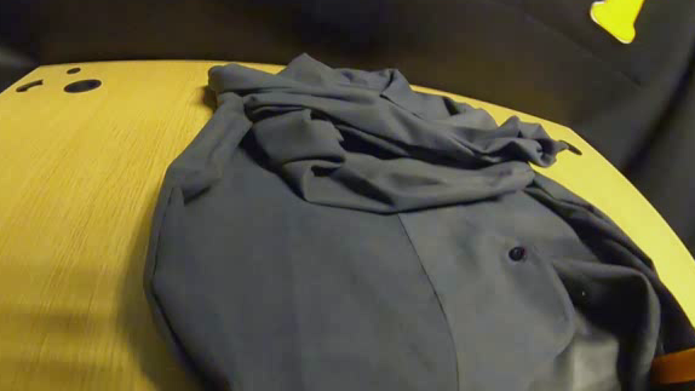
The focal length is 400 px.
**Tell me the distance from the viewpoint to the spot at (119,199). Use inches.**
10.4 inches.

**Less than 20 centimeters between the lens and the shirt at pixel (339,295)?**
No.

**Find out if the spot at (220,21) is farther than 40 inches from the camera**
No.

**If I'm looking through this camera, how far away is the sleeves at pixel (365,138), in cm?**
36.1 centimeters.

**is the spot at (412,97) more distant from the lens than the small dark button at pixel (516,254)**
Yes.

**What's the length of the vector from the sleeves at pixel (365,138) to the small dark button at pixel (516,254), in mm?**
178 millimeters.

